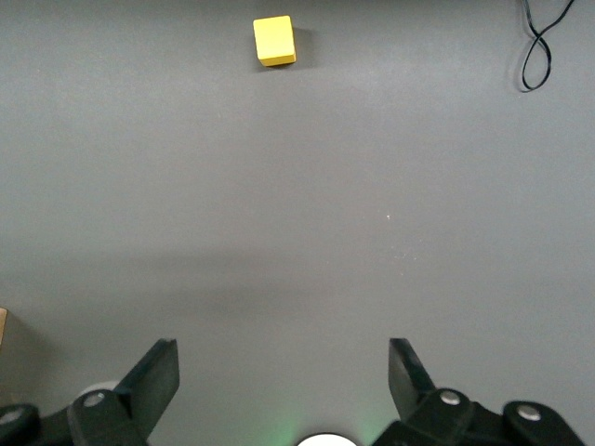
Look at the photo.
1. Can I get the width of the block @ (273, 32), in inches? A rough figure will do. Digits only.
2
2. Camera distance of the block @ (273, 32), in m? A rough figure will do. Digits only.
0.48
